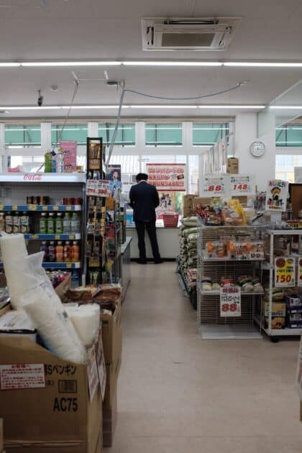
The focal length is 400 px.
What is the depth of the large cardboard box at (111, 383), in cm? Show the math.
Endpoints: (114, 362), (107, 409)
Physical span ≈ 23.2 cm
Apparent span = √((114 - 107)² + (409 - 362)²) = 48 px
Depth = focal length · physical span / apparent span = 400 · 23.2 / 48 = 193.3 cm
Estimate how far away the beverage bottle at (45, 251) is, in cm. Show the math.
Endpoints: (43, 240), (44, 261)
Physical span ≈ 22.2 cm
Apparent span = √((44 - 43)² + (261 - 240)²) = 21 px
Depth = focal length · physical span / apparent span = 400 · 22.2 / 21 = 422.9 cm
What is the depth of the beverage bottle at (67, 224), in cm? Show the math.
Endpoints: (66, 212), (66, 233)
Physical span ≈ 23.5 cm
Apparent span = 233 - 212 = 21 px
Depth = focal length · physical span / apparent span = 400 · 23.5 / 21 = 447.6 cm
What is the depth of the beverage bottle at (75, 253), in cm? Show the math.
Endpoints: (75, 241), (75, 262)
Physical span ≈ 22.8 cm
Apparent span = 262 - 241 = 21 px
Depth = focal length · physical span / apparent span = 400 · 22.8 / 21 = 434.3 cm
